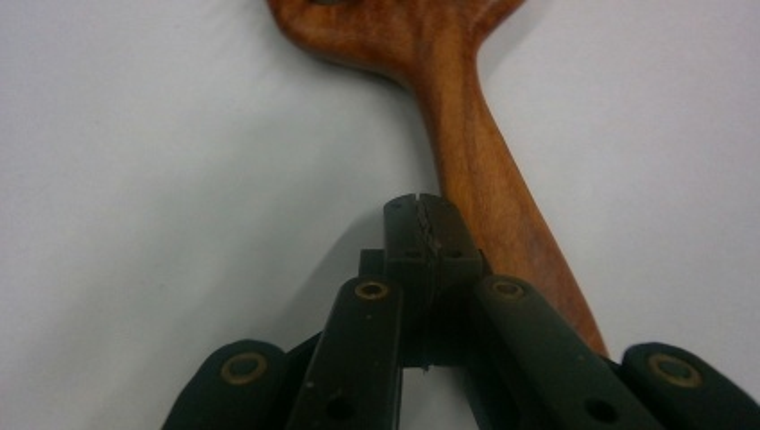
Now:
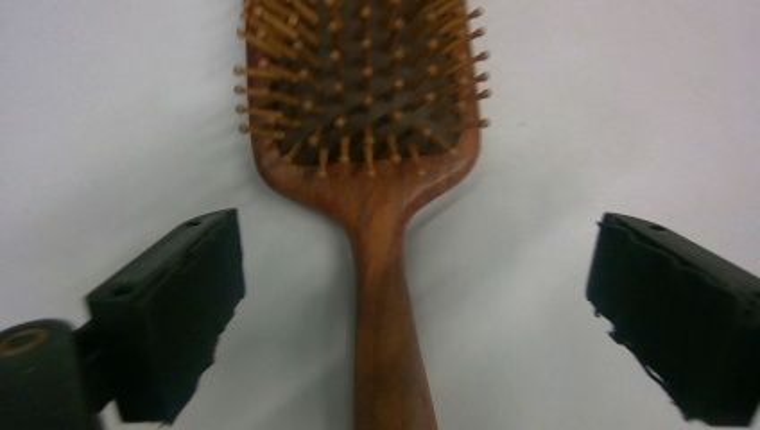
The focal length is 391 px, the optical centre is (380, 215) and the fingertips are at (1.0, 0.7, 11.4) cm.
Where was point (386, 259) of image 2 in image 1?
[462, 90]
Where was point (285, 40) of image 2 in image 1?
out of view
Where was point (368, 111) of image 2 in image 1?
out of view
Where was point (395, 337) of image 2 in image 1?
[498, 182]
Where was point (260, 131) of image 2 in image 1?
out of view
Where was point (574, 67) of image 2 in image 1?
out of view
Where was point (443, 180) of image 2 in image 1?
out of view
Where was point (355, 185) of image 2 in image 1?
[403, 13]
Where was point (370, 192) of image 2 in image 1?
[422, 17]
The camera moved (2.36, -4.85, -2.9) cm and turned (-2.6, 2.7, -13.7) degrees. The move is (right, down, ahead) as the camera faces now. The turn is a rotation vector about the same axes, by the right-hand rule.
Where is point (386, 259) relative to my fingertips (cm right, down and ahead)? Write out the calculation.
Match in image 1: (462, 90)
Lens distortion: small
Without the rotation = (462, 90) rotated by (2.6, -2.7, 13.7) degrees = (474, 93)
Parallax in y = 93 − 259 = -166 px
Pixels from centre = 93 − 215 = -122 px
Depth = (focal length × move down − pixels from centre × move ahead) ÷ parallax = (391 × (-4.85) − (-122) × (-2.9)) ÷ (-166) = (-1896.35 − 353.8) ÷ (-166) = -2250.15 ÷ (-166) = 13.6 cm
Right of the camera = (x − centre x) × depth ÷ focal length = (386 − 380) × 13.6 ÷ 391 = 0.2 cm
Down from the camera = (y − centre y) × depth ÷ focal length = (259 − 215) × 13.6 ÷ 391 = 1.5 cm
From the fingertips = (right, down, depth) − fingertips = (0.2, 1.5, 13.6) − (1.0, 0.7, 11.4) = (-0.8, 0.8, 2.2) cm
Would closing now pinch that exact spot? no
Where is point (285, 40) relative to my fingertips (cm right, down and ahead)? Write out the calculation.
Match in image 1: out of view, so can't triangulate
Estimated depth ≈ 13.2 cm
Right of the camera = (x − centre x) × depth ÷ focal length = (285 − 380) × 13.2 ÷ 391 = -3.2 cm
Down from the camera = (y − centre y) × depth ÷ focal length = (40 − 215) × 13.2 ÷ 391 = -5.9 cm
From the fingertips = (right, down, depth) − fingertips = (-3.2, -5.9, 13.2) − (1.0, 0.7, 11.4) = (-4.2, -6.6, 1.8) cm
Would closing now pinch that exact spot? no
